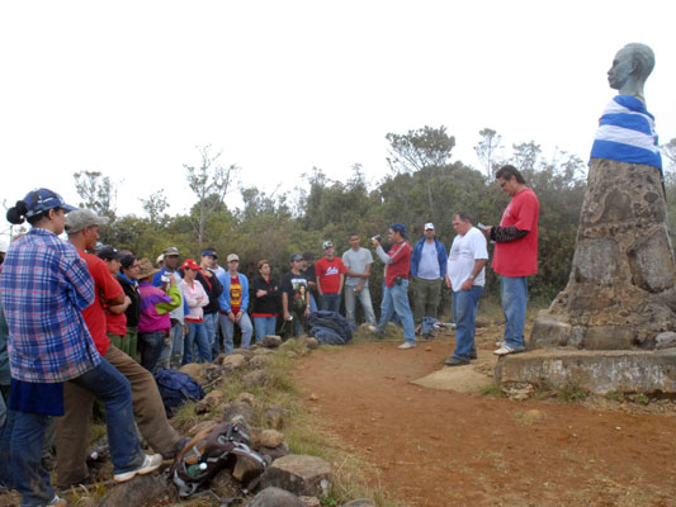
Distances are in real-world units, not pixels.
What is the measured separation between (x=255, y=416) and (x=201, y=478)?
1174 mm

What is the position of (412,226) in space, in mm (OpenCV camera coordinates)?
(1930, -703, 14115)

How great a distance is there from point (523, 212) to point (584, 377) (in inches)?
67.4

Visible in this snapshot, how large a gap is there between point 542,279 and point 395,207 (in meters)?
4.21

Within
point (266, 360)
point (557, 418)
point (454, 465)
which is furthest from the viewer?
point (266, 360)

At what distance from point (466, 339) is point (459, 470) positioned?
120 inches

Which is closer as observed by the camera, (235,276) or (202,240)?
(235,276)

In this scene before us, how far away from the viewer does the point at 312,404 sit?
17.4 ft

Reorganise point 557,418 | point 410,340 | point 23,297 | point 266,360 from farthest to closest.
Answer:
1. point 410,340
2. point 266,360
3. point 557,418
4. point 23,297

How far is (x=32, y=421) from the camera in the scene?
3256 millimetres

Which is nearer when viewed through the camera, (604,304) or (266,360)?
(604,304)

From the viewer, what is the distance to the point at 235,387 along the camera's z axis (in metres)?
5.48

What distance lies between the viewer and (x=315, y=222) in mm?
17954

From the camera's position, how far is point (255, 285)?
9.00m

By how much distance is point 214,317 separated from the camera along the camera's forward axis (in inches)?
303

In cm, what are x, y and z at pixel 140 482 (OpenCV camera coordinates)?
(-124, 143, 343)

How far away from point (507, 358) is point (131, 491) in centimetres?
353

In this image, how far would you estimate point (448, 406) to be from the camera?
16.4 ft

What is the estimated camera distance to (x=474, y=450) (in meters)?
3.92

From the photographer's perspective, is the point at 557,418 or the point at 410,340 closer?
the point at 557,418

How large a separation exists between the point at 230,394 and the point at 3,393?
1880mm

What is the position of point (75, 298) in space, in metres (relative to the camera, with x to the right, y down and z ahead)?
(-1.55, 0.27, 3.24)

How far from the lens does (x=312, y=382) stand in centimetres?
624
